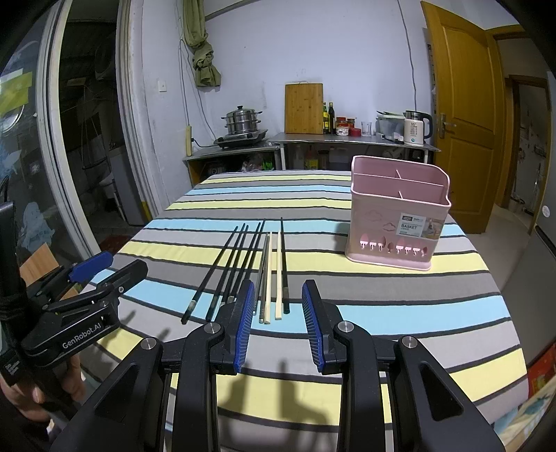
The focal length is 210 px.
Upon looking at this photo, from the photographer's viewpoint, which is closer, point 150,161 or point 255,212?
point 255,212

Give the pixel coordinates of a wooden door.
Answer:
(462,115)

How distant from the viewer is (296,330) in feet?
0.722

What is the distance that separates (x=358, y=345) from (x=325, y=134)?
1637 mm

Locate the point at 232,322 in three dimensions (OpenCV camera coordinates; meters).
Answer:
(-0.018, 0.037, 0.084)

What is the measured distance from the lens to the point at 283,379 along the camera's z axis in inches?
6.78

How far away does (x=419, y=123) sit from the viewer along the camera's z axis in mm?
977

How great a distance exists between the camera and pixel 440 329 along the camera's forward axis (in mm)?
179

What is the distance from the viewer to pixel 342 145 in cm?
148.9

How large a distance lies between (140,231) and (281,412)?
0.493 meters

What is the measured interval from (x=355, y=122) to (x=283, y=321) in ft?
5.494

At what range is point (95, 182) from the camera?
2224mm

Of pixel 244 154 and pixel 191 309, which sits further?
pixel 244 154

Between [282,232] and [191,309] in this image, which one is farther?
[282,232]

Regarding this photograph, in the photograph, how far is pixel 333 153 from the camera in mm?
1527

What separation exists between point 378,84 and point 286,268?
5.626 feet

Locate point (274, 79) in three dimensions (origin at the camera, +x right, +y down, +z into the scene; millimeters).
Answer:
(-11, -1235, 1394)

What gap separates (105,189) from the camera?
6.657 ft
